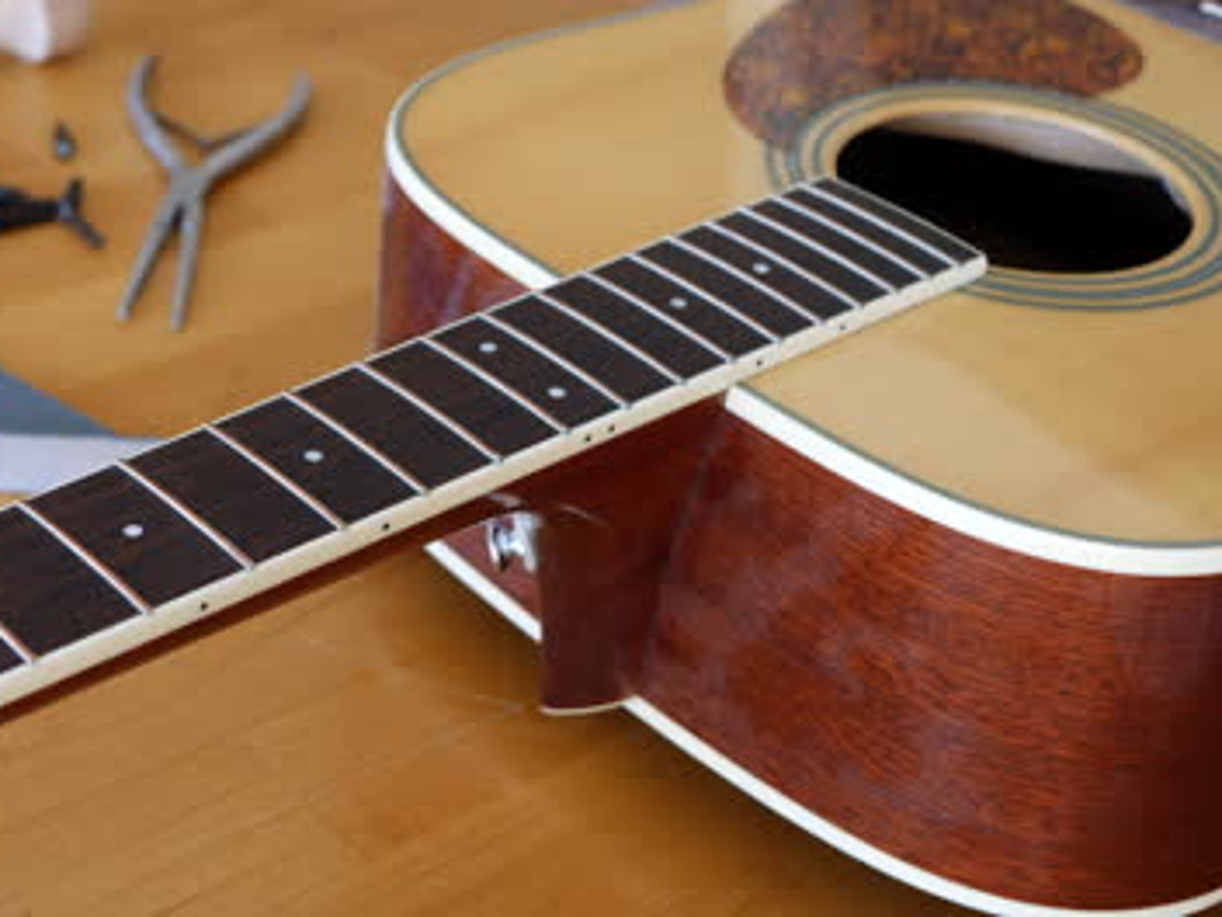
The sound hole seen at (1022, 192) appears at a camera distance of 78 cm.
Weighing the pliers seen at (192, 182) against point (1095, 356) for camera distance, the nearer is point (1095, 356).
Taking depth into account, the sound hole seen at (1022, 192) and the pliers seen at (192, 182) are 27 cm apart.
The extra depth of point (1130, 39) over point (758, 738) is 14 cm.
